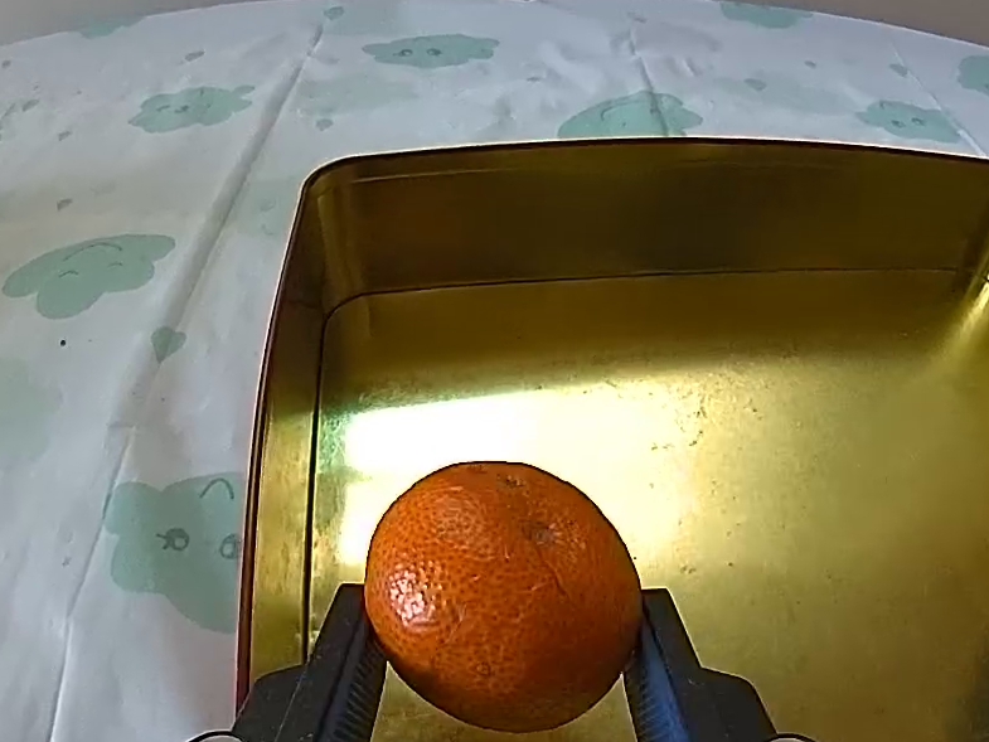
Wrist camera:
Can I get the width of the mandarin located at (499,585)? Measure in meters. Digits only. 0.036
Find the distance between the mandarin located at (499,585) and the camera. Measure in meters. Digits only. 0.098
